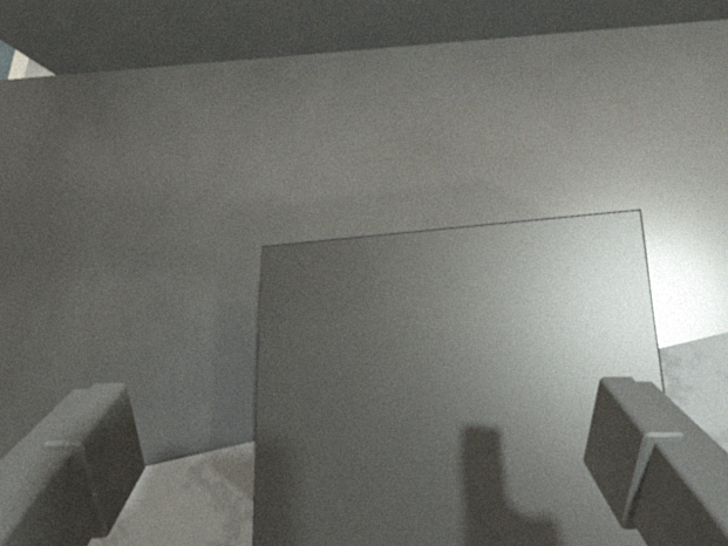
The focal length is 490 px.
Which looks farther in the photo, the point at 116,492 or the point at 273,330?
the point at 273,330

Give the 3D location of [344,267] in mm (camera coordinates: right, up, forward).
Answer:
(-9, 2, 220)

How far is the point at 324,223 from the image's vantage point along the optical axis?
306 millimetres

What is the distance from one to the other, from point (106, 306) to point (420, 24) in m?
0.373

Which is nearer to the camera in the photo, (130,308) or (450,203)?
(450,203)

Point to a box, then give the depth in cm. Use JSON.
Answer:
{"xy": [446, 388], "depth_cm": 19.7}

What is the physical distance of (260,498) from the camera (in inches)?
8.34

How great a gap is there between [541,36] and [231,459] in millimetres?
309

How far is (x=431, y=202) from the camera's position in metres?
0.287

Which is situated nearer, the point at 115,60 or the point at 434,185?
the point at 434,185

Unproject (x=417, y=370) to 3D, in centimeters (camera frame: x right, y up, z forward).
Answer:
(2.2, -4.0, 20.2)

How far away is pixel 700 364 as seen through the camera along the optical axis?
229 millimetres

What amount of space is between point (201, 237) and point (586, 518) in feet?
0.889

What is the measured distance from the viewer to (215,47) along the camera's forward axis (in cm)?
54.9

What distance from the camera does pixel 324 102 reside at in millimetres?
322

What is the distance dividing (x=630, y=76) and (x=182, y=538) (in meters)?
0.368

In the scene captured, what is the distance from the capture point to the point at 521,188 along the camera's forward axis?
0.894 ft

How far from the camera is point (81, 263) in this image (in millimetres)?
360
